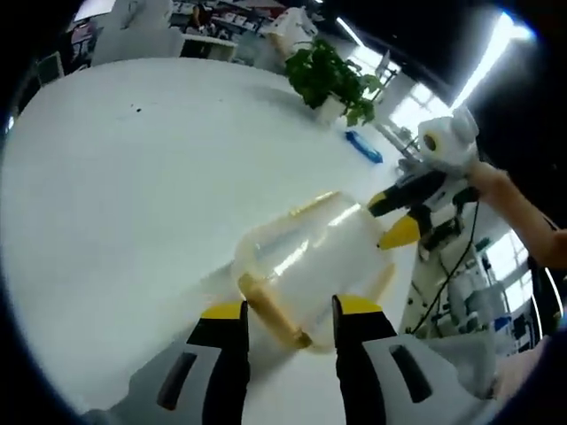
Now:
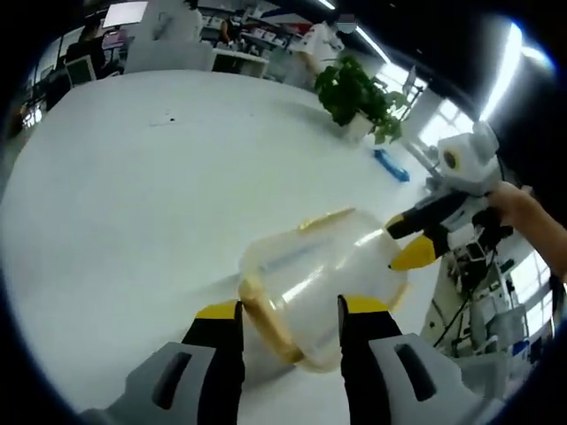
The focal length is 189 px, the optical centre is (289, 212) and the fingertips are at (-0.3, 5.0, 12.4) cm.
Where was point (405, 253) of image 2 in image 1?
[391, 233]
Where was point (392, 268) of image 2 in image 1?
[381, 247]
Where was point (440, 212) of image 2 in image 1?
[421, 192]
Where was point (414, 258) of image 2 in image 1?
[400, 237]
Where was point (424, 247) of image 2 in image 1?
[410, 227]
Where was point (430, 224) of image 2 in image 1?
[410, 204]
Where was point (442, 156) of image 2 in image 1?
[422, 139]
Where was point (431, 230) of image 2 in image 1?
[414, 211]
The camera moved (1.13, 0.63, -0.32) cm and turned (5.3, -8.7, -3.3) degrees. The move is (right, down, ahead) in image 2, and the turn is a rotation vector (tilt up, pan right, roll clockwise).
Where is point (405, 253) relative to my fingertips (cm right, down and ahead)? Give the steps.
Match in image 1: (391, 233)
Lens distortion: too large to triangulate
Depth by eye ≈ 15.6 cm
Right of the camera ≈ 11.4 cm
Down from the camera ≈ 4.0 cm
From the fingertips = (right, down, depth) - fingertips = (11.4, 4.0, 15.6) - (-0.3, 5.0, 12.4) = (11.7, -1.0, 3.2) cm
If I closed now, would that point be between the fingertips? no
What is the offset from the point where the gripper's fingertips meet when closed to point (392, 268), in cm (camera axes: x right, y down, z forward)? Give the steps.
Match in image 1: (381, 247)
Lens distortion: too large to triangulate
Depth by eye ≈ 16.1 cm
Right of the camera ≈ 10.3 cm
Down from the camera ≈ 5.6 cm
From the fingertips = (right, down, depth) - fingertips = (10.3, 5.6, 16.1) - (-0.3, 5.0, 12.4) = (10.6, 0.6, 3.7) cm
If I closed now, would that point be between the fingertips? no
